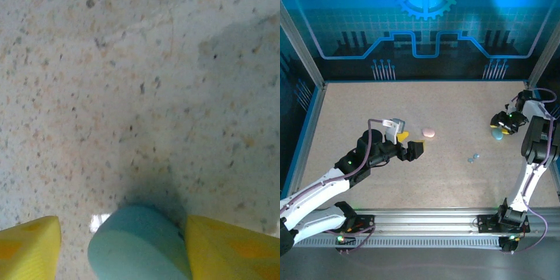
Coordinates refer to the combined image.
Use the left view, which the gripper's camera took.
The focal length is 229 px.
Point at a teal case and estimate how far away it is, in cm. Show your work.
Pixel: (139, 248)
Endpoints: (90, 241), (184, 241)
Size in the image = 184 - 90 = 94 px
Physical size ≈ 3.9 cm
Depth = focal length × physical size / size in the image = 229 × 3.9 / 94 = 9.5 cm
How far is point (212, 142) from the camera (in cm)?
8.8
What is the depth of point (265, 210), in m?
0.088
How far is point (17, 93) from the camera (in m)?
0.121
